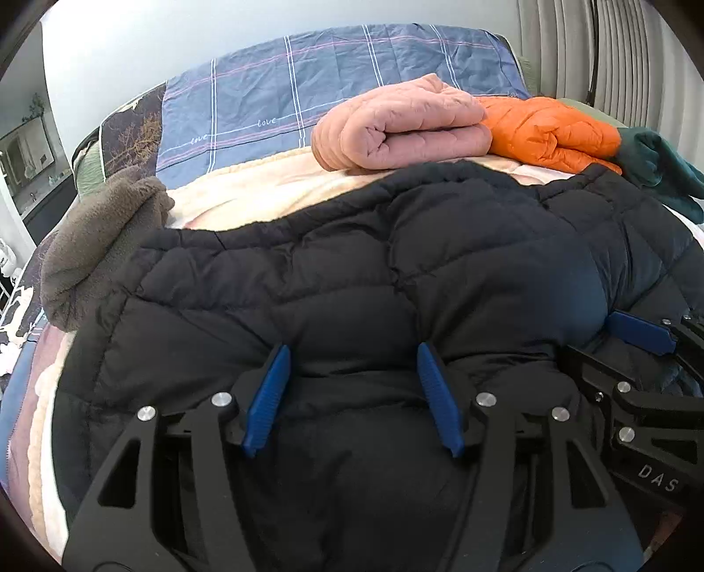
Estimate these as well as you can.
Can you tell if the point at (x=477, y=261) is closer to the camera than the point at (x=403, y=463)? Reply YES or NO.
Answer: NO
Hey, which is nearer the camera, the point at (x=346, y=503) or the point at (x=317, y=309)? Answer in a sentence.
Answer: The point at (x=346, y=503) is in front.
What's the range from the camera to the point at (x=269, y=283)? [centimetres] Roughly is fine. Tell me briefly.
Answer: 14 cm.
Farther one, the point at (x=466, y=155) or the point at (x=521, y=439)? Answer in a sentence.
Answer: The point at (x=466, y=155) is the more distant one.
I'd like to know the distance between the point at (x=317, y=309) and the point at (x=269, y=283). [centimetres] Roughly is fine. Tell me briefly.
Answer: Estimated: 3 cm.
